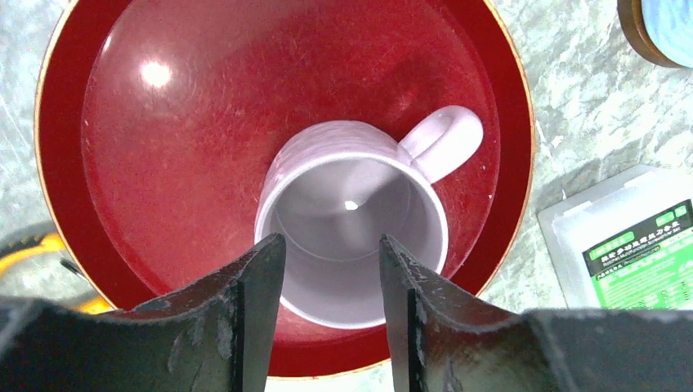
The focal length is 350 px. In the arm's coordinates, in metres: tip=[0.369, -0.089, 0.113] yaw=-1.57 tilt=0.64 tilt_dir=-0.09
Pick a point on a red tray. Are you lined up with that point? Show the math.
Red tray: at (159, 142)
Where the gripper would land, going straight down: (327, 191)
Gap right in the image ≈ -0.109 m
Gap up in the image ≈ 0.031 m
Image right, in the arm's axes = (cos(yaw), sin(yaw)) = (cos(-1.57), sin(-1.57)) = (0.001, -1.000)
Image up, in the arm's axes = (-sin(yaw), cos(yaw)) = (1.000, 0.001)
Move = gap right × image right + gap up × image up = -0.109 × (0.001, -1.000) + 0.031 × (1.000, 0.001) = (0.031, 0.109) m
Target = tip + move = (0.369, -0.089) + (0.031, 0.109) = (0.400, 0.020) m
Distance to move = √(0.031² + 0.109²) = 0.113 m
Lined up (within 0.02 m)? 0.113 ≥ 0.02, so no
